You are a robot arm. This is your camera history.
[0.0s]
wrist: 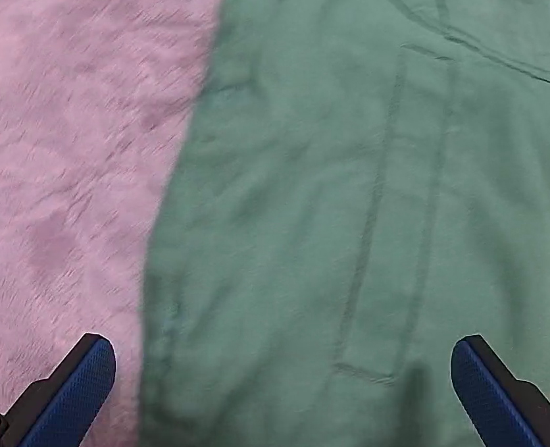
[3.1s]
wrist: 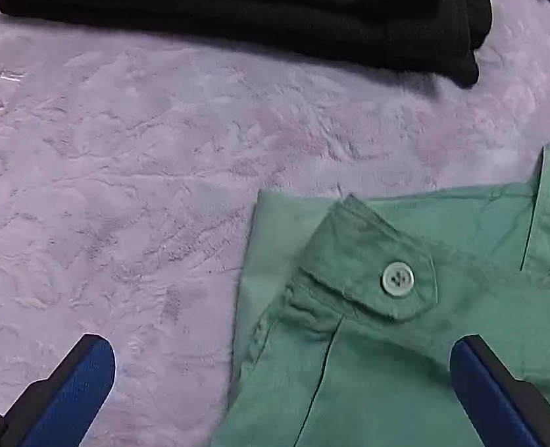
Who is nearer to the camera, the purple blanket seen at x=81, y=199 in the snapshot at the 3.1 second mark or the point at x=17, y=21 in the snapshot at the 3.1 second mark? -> purple blanket seen at x=81, y=199 in the snapshot at the 3.1 second mark
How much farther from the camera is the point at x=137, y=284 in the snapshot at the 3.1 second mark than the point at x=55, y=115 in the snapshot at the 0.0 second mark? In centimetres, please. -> 7
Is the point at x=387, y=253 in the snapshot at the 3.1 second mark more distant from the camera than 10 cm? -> yes
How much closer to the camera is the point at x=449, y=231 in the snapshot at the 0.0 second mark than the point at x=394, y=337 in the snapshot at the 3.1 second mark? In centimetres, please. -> 5
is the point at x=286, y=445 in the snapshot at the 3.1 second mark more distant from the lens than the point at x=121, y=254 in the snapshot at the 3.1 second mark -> no
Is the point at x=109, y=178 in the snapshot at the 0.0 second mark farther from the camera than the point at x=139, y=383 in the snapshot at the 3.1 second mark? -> no
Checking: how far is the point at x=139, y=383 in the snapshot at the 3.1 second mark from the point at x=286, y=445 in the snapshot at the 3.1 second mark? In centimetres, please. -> 8
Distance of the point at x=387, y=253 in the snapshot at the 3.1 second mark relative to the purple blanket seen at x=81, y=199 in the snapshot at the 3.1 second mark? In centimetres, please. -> 18
